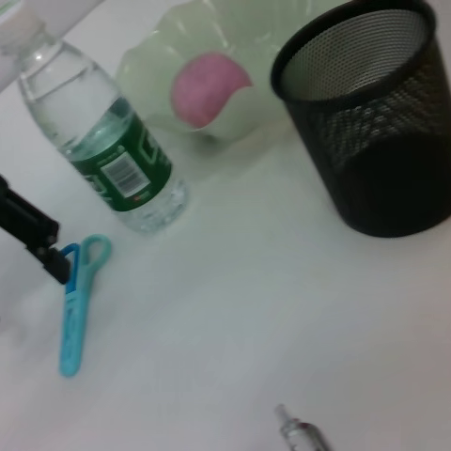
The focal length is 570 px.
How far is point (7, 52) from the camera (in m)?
0.35
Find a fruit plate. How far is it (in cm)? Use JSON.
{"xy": [248, 30], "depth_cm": 54.0}
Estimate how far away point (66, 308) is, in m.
0.41
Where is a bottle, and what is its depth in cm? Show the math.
Location: (74, 101)
Edges: (53, 143), (117, 86)
Apparent size = √((117 - 53)² + (143 - 86)²) = 86 px
Real size ≈ 5.7 cm
Depth = focal length · real size / apparent size = 570 · 5.7 / 86 = 37.8 cm
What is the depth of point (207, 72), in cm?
43.6
